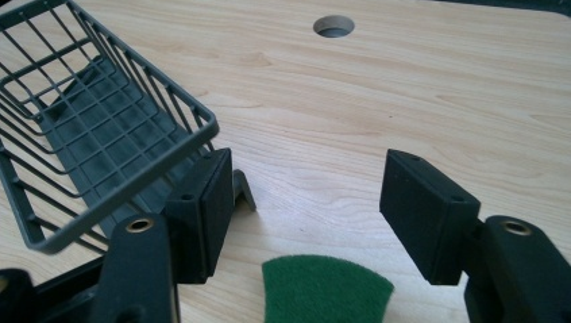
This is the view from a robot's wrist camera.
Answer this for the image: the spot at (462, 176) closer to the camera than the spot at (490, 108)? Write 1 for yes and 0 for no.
1
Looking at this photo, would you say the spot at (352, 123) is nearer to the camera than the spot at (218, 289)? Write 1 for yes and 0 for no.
0
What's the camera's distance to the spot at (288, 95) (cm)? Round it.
Approximately 29 cm.
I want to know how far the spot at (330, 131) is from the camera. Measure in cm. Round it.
Approximately 26 cm.
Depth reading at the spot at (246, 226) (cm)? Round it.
Approximately 22 cm.
